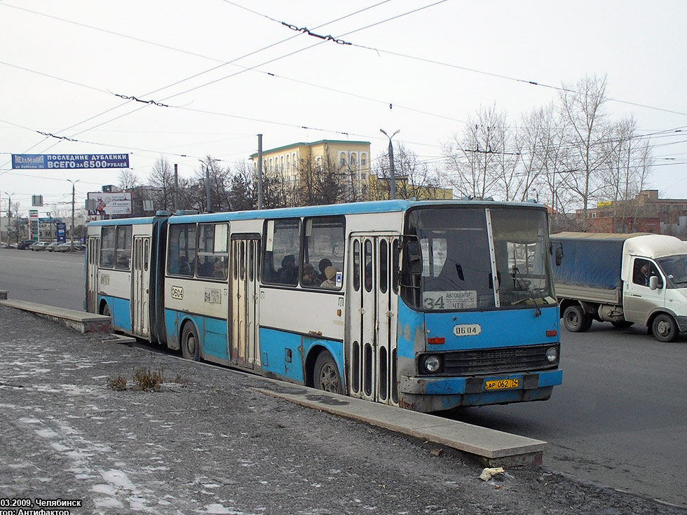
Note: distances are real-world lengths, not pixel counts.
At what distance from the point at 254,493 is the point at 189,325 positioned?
8994mm

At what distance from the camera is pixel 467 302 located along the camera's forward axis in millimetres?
8175

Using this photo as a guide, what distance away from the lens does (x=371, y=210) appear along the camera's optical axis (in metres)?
8.83

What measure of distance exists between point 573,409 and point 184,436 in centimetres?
548

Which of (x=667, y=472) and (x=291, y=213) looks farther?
(x=291, y=213)

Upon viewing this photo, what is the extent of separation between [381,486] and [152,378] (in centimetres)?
420

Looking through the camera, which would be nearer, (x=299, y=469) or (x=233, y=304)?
(x=299, y=469)

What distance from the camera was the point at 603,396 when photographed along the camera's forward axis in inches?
415

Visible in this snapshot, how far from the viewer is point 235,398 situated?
817cm

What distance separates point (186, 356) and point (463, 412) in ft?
20.0

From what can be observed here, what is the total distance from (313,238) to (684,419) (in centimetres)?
520

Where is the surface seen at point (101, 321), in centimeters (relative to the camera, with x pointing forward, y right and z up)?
(1386, -454, -120)

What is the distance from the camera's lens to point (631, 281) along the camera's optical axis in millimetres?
17394

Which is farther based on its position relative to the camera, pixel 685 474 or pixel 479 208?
pixel 479 208

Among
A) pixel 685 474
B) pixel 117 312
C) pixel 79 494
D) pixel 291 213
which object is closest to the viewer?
pixel 79 494

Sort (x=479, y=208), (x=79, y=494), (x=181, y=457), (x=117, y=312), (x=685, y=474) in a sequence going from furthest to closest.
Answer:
(x=117, y=312) > (x=479, y=208) > (x=685, y=474) > (x=181, y=457) > (x=79, y=494)

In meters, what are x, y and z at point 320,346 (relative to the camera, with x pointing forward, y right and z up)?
(9.73, -0.30, -1.17)

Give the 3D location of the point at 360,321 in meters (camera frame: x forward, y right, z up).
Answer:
(8.84, 0.21, -0.76)

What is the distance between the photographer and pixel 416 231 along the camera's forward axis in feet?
26.9

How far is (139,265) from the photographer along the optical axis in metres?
16.0

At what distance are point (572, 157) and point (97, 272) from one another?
3448 centimetres

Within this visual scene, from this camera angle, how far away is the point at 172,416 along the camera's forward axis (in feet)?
23.7

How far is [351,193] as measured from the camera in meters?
50.8
